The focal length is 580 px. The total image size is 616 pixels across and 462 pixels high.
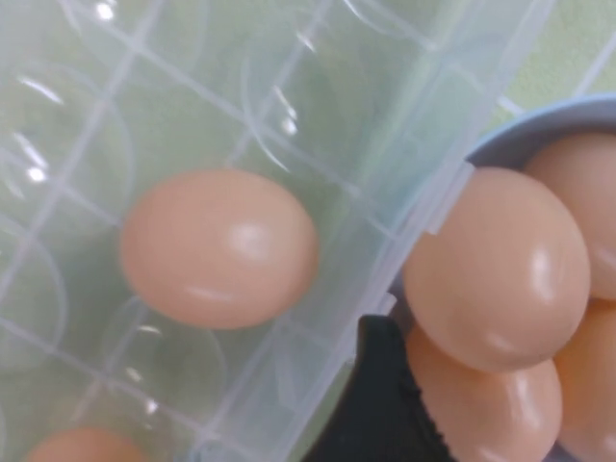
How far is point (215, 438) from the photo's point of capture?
201 mm

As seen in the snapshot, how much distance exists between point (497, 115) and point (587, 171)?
1.60 inches

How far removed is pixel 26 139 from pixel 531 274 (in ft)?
0.483

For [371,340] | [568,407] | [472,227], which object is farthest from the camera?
[568,407]

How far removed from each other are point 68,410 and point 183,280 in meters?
0.084

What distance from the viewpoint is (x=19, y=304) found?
18.8 centimetres

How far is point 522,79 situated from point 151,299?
5.08 inches

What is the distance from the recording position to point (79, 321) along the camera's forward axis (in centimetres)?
19.1

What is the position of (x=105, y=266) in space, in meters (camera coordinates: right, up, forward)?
(-0.065, -0.009, 0.187)

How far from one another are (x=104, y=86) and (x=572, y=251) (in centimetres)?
13.7

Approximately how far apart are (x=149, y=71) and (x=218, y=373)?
9.9 centimetres

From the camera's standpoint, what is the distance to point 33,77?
6.84 inches

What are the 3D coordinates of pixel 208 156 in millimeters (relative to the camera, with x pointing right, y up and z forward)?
(-31, 25, 182)

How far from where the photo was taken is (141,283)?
150 mm

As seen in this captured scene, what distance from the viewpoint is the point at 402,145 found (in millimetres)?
179

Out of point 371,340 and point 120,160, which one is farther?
point 120,160

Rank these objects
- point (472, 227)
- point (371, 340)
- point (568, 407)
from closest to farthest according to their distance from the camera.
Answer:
point (371, 340)
point (472, 227)
point (568, 407)

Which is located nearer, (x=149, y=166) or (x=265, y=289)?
(x=265, y=289)

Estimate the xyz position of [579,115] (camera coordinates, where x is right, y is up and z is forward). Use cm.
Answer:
(6.9, 3.1, 15.2)

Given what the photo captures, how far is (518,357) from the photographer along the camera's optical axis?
0.449ft

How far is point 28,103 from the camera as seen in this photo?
0.575 ft

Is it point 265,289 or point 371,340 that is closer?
point 371,340

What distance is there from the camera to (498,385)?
6.17 inches
